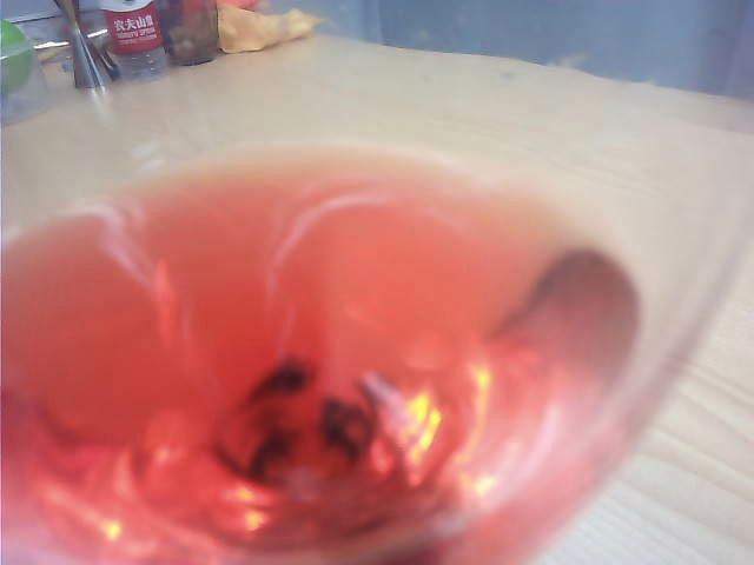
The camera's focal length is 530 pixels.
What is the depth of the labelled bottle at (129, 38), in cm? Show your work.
Actual size ≈ 6.3 cm
Endpoints: (111, 43), (160, 32)
Apparent size = √((160 − 111)² + (43 − 32)²) = 50 px
Depth = focal length × actual size ÷ apparent size = 530 × 6.3 ÷ 50 = 66.8 cm
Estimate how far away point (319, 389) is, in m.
0.23
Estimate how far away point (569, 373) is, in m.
0.23
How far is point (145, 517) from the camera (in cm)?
18.6
